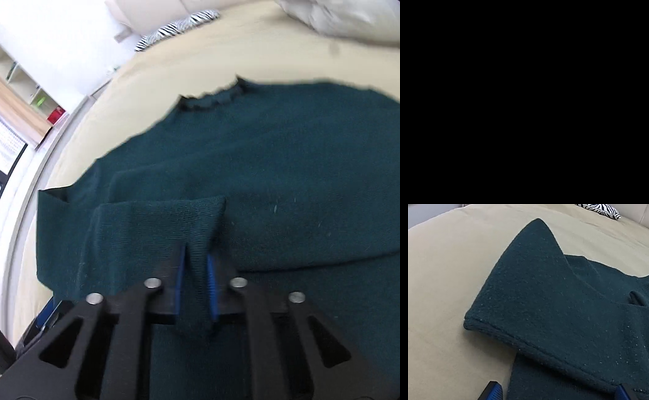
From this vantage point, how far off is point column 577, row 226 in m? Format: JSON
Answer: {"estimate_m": 0.527}
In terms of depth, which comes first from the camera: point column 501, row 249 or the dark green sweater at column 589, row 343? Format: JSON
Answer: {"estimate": "dark green sweater at column 589, row 343"}
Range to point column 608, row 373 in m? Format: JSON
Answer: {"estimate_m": 0.119}
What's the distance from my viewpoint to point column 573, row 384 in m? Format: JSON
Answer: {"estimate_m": 0.115}
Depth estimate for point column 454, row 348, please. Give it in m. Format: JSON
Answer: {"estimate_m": 0.129}
